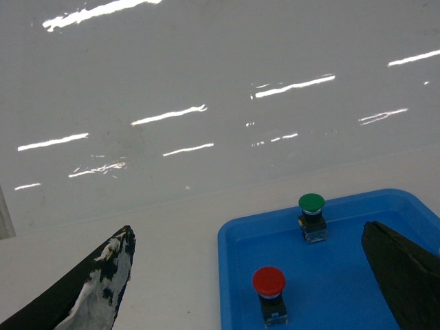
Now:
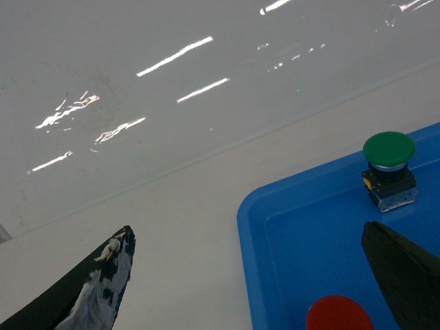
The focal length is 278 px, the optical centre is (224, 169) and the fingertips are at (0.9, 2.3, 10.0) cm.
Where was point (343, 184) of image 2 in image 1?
[287, 225]
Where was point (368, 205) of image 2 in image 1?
[300, 239]
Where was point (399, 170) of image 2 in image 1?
[316, 214]
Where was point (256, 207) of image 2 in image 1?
[231, 231]
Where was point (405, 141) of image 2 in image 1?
[320, 198]
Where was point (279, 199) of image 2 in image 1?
[247, 228]
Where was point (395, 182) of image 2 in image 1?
[315, 223]
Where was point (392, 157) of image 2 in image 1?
[313, 205]
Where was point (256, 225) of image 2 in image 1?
[230, 242]
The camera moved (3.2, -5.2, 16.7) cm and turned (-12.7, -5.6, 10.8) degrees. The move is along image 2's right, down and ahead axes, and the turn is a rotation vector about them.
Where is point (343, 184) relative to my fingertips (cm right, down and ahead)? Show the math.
Match in image 1: (287, 225)
Lens distortion: small
Corrected for the turn = (287, 225) rotated by (12.7, 5.6, -10.8) degrees = (319, 148)
Disparity in y = 148 - 184 = -36 px
Pixels from centre = 148 - 169 = -21 px
Depth = (focal length * move down - pixels from centre * move ahead) / disparity = (278 * (-5.2) - (-21) * 16.7) / (-36) = (-1445.6 - (-350.7)) / (-36) = -1094.9 / (-36) = 30.4 cm
Right of the camera = (x - centre x) * depth / focal length = (343 - 224) * 30.4 / 278 = 13.0 cm
Down from the camera = (y - centre y) * depth / focal length = (184 - 169) * 30.4 / 278 = 1.6 cm
From the fingertips = (right, down, depth) - fingertips = (13.0, 1.6, 30.4) - (0.9, 2.3, 10.0) = (12.1, -0.7, 20.4) cm
Between the fingers? no
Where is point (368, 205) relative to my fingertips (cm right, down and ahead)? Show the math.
Match in image 1: (300, 239)
Lens distortion: small
Corrected for the turn = (300, 239) rotated by (12.7, 5.6, -10.8) degrees = (334, 159)
Disparity in y = 159 - 205 = -46 px
Pixels from centre = 159 - 169 = -10 px
Depth = (focal length * move down - pixels from centre * move ahead) / disparity = (278 * (-5.2) - (-10) * 16.7) / (-46) = (-1445.6 - (-167)) / (-46) = -1278.6 / (-46) = 27.8 cm
Right of the camera ~ 14.6 cm
Down from the camera ~ 3.6 cm
From the fingertips = (right, down, depth) - fingertips = (14.6, 3.6, 27.8) - (0.9, 2.3, 10.0) = (13.7, 1.3, 17.8) cm
Between the fingers? no
